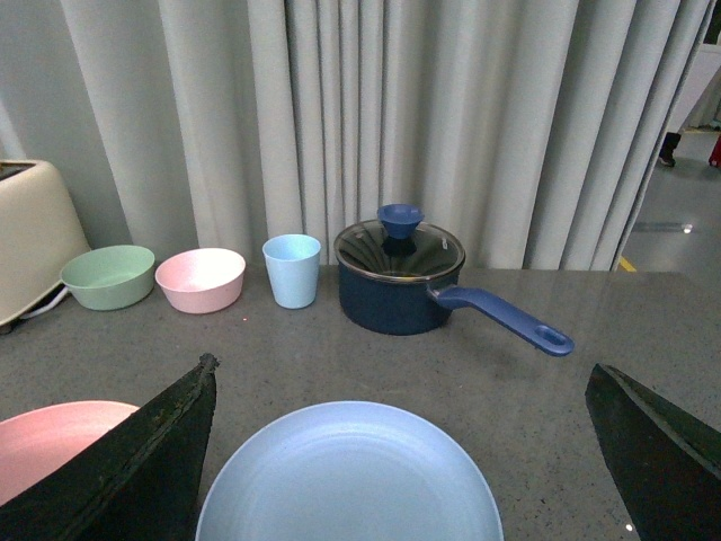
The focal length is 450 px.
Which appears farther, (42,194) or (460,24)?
(42,194)

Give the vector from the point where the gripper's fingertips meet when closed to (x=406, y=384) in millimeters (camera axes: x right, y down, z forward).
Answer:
(42, 99, 400)

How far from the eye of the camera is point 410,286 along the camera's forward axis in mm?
529

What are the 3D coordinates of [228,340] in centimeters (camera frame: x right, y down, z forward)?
(-16.6, 8.1, 55.8)

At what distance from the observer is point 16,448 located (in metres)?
0.384

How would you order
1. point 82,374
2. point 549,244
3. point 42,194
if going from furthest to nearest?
point 549,244 > point 42,194 > point 82,374

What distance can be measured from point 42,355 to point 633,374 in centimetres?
70.1

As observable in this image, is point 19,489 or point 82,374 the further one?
point 82,374

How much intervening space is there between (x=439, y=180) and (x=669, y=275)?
427 millimetres

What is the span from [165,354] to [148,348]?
2.6 cm

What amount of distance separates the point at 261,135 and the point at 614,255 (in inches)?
23.32

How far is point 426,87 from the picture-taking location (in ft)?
2.044

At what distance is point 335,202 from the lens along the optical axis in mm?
667

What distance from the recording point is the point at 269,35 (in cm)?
54.0

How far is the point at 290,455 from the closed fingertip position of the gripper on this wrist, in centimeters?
34.0

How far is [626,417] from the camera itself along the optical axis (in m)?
0.086

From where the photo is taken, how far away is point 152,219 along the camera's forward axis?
2.287 feet

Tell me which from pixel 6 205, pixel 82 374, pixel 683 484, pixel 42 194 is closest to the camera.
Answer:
pixel 683 484

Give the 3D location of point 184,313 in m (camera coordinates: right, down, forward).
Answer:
(-0.240, 0.052, 0.607)

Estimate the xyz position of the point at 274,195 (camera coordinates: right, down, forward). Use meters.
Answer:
(-0.127, -0.118, 0.657)

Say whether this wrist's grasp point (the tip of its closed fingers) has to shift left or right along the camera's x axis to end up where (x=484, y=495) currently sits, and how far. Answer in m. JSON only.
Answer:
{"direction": "right", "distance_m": 0.091}

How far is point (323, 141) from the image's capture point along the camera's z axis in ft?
2.054

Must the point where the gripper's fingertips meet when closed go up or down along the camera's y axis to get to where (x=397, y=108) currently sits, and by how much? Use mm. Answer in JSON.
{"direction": "up", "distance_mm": 249}

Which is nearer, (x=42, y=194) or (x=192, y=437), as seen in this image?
(x=192, y=437)

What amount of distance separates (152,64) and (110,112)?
8.5cm

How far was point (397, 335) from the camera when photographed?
576mm

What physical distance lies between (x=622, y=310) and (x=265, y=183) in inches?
21.72
